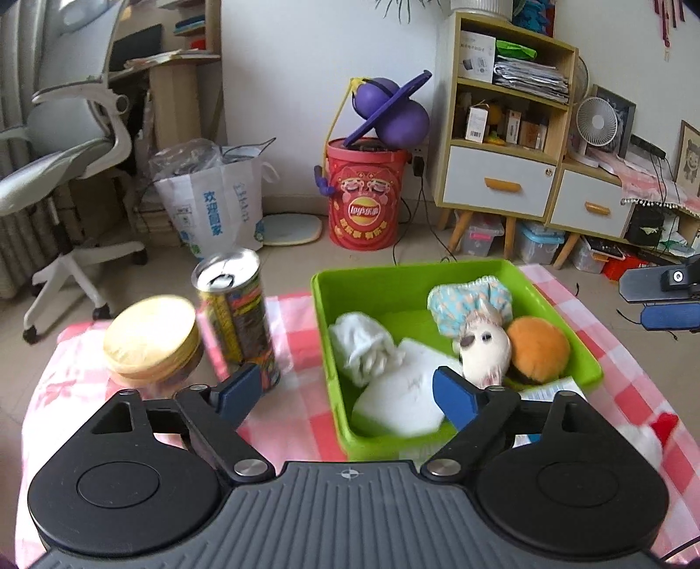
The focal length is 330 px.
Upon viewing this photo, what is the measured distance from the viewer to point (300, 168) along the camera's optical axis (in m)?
1.20

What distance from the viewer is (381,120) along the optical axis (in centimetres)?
86.3

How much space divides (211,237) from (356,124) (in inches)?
24.32

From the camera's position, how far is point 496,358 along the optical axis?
247mm

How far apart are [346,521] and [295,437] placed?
23.9cm

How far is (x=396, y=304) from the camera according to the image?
1.271 ft

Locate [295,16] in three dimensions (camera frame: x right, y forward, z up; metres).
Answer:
(-0.187, 0.823, 0.977)

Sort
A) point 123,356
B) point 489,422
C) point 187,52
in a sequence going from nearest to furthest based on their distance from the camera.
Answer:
point 489,422 < point 123,356 < point 187,52

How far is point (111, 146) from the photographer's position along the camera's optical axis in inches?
28.71

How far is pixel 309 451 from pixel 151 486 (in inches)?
8.98

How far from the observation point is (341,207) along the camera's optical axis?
105.6 cm

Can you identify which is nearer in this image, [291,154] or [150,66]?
[150,66]

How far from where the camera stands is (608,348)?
13.63 inches

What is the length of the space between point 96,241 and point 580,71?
2.06 meters

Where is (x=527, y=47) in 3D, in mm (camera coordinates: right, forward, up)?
(554, 675, 768)

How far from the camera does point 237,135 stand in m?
1.14

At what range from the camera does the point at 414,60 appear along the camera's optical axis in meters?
0.89

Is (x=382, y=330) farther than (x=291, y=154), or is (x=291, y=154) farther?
(x=291, y=154)

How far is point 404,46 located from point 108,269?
135.0cm

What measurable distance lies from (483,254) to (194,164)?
1.03m

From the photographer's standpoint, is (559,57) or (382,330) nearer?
(382,330)

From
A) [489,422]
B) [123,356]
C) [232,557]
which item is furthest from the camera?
[123,356]

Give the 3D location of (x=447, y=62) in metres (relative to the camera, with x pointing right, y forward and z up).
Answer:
(0.286, 0.743, 0.677)
